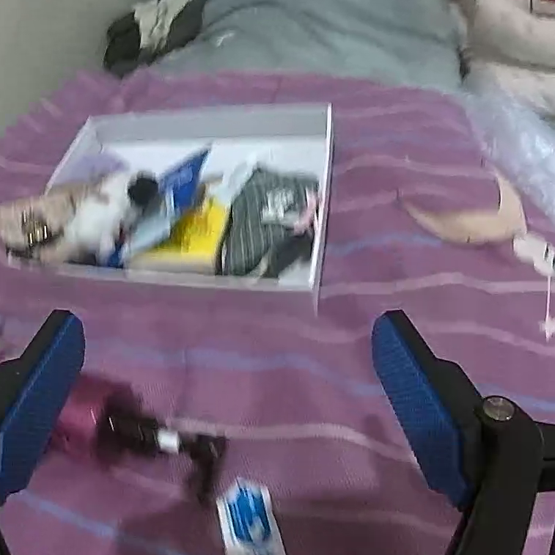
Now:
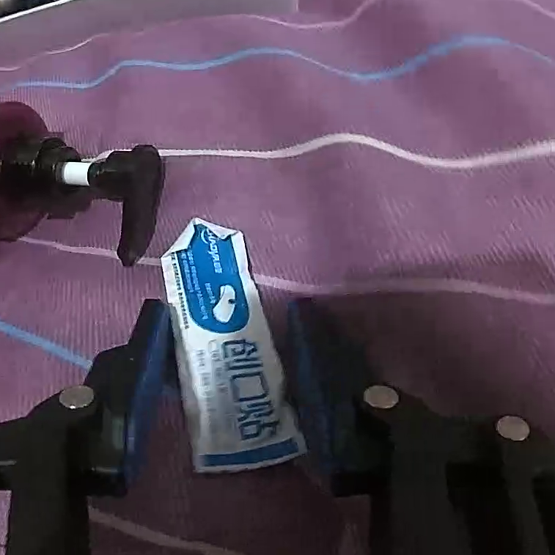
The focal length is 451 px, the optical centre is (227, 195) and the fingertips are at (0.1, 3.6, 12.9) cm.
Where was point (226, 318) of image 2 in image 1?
[257, 538]
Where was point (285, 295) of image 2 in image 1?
[294, 522]
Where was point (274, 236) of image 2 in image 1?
[289, 490]
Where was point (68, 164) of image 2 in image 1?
[159, 432]
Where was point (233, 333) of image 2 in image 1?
[261, 547]
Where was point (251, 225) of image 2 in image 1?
[275, 483]
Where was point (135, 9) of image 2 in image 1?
[195, 297]
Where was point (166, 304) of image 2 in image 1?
[220, 527]
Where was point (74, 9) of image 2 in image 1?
[146, 289]
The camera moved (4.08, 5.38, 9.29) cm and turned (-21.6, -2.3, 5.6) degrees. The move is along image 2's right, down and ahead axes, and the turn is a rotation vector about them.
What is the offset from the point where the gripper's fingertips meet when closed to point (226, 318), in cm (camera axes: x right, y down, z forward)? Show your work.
Match in image 1: (257, 538)
Lens distortion: too large to triangulate
Depth by eye ≈ 11.3 cm
Right of the camera = (x - centre x) × depth / focal length = (226 - 227) × 11.3 / 451 = 0.0 cm
Down from the camera = (y - centre y) × depth / focal length = (318 - 195) × 11.3 / 451 = 3.1 cm
From the fingertips = (right, down, depth) - fingertips = (0.0, 3.1, 11.3) - (0.1, 3.6, 12.9) = (-0.1, -0.5, -1.6) cm
Would closing now pinch that exact spot? yes
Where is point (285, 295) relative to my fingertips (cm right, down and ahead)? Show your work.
Match in image 1: (294, 522)
Lens distortion: too large to triangulate
Depth by eye ≈ 11.4 cm
Right of the camera = (x - centre x) × depth / focal length = (285 - 227) × 11.4 / 451 = 1.5 cm
Down from the camera = (y - centre y) × depth / focal length = (295 - 195) × 11.4 / 451 = 2.5 cm
From the fingertips = (right, down, depth) - fingertips = (1.5, 2.5, 11.4) - (0.1, 3.6, 12.9) = (1.4, -1.1, -1.5) cm
Would closing now pinch that exact spot? maybe
